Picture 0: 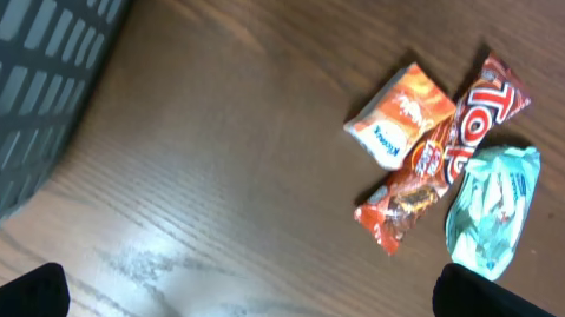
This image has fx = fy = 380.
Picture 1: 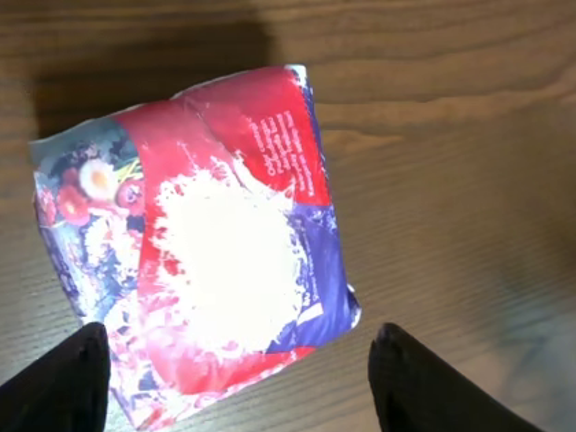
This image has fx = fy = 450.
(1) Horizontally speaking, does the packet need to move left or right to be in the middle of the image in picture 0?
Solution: Left.
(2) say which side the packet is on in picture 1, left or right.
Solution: Left.
